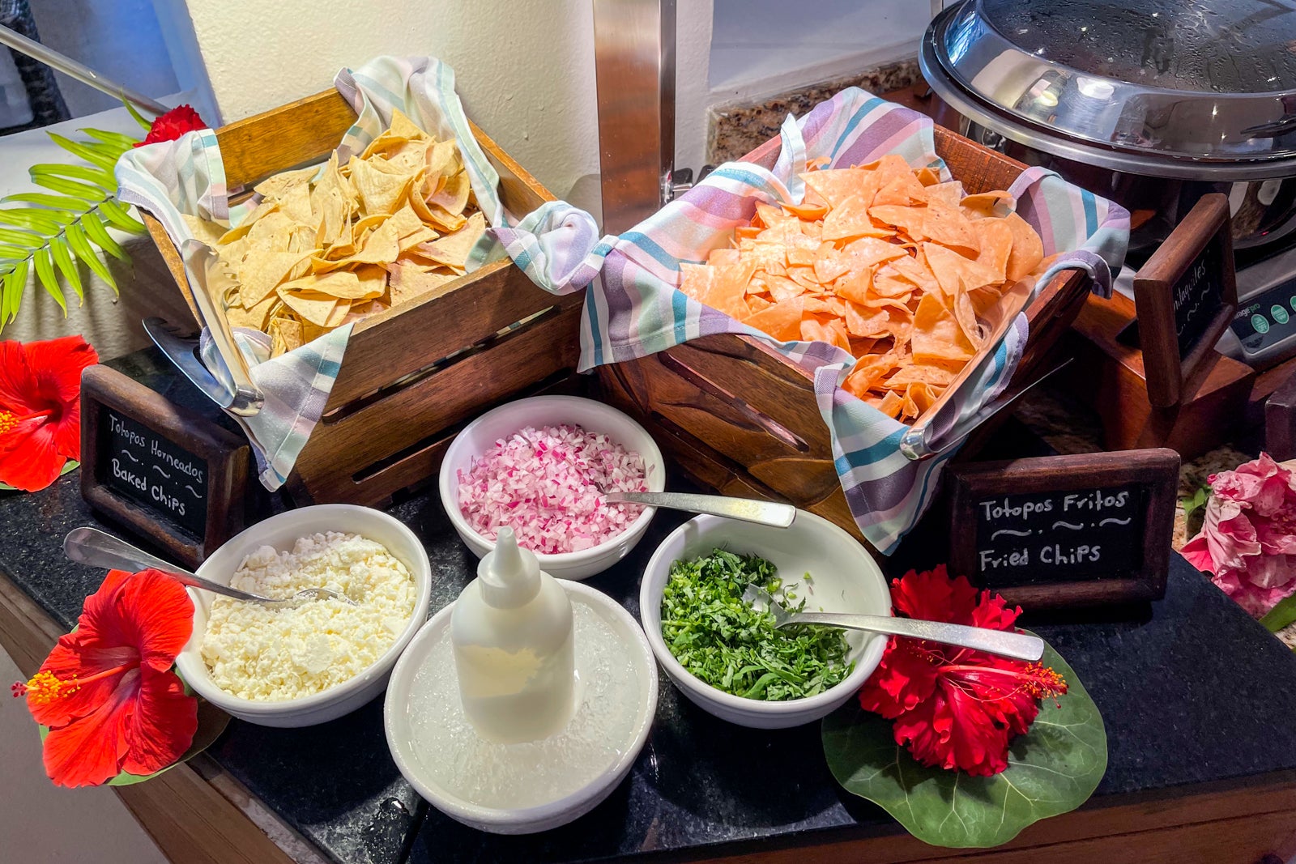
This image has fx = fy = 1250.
Along the camera's viewing axis, the metal spoon @ [906, 627] is 64.8 cm out.
